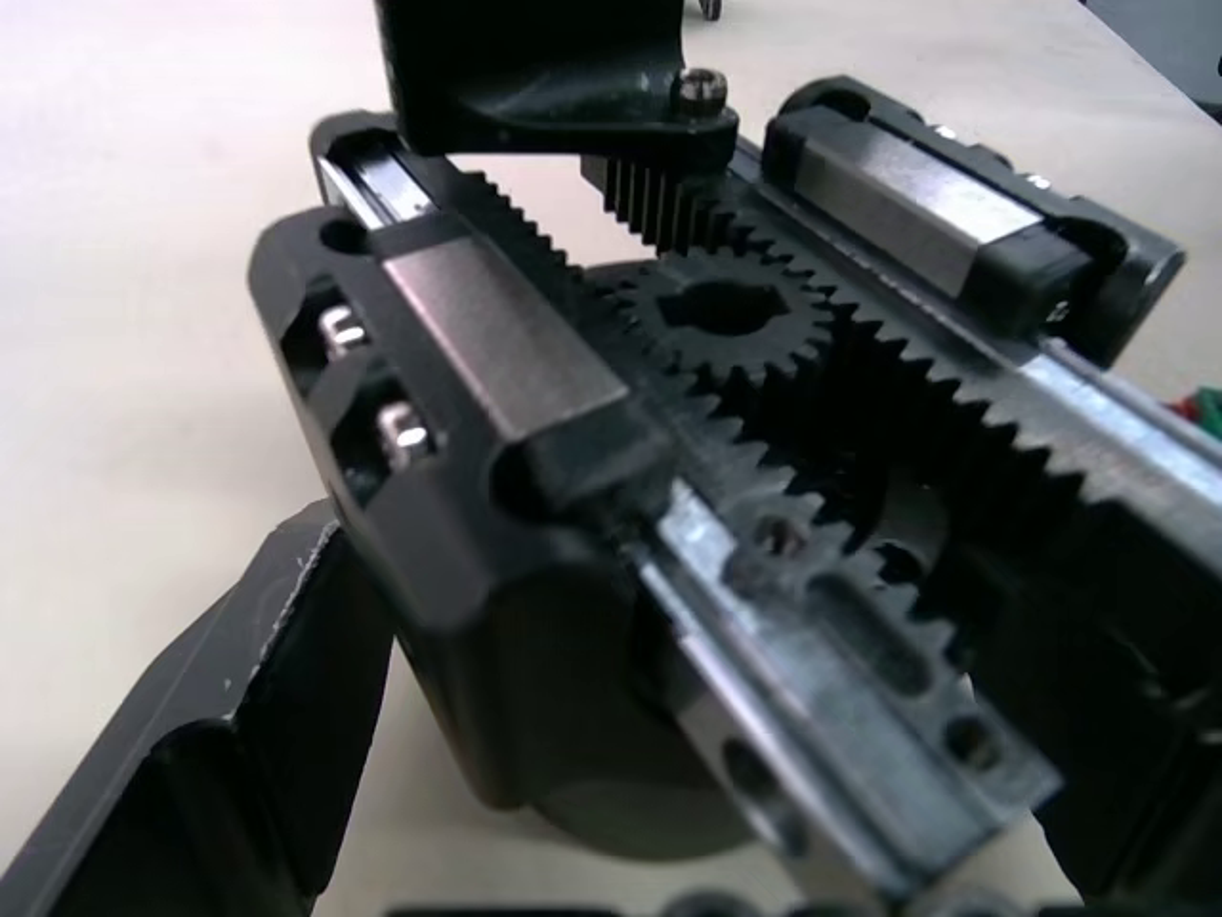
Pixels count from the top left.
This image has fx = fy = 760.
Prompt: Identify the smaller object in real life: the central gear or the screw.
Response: The screw.

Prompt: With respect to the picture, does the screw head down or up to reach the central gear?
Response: Down.

